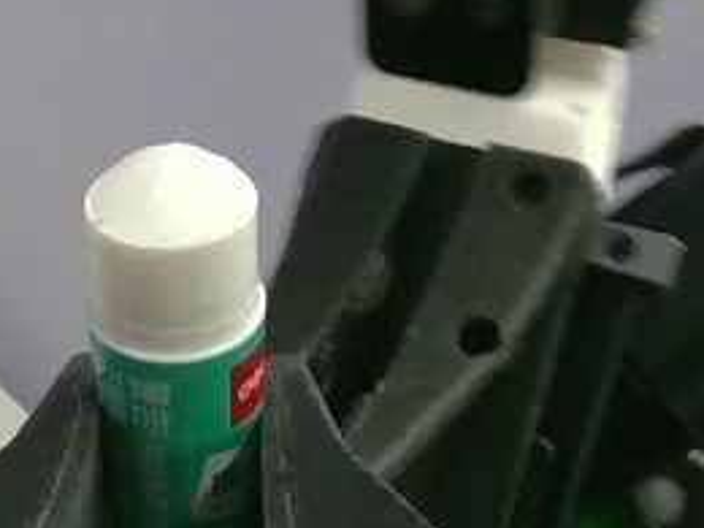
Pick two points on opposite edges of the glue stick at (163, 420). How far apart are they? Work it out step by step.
Physical size: about 1.7 cm
Edge pixels: (103, 423), (257, 416)
Size in the image = sqrt((257 - 103)^2 + (423 - 416)^2) = 154 px
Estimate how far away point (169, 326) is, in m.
0.107
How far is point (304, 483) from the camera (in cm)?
9.7
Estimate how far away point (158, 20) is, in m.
0.742
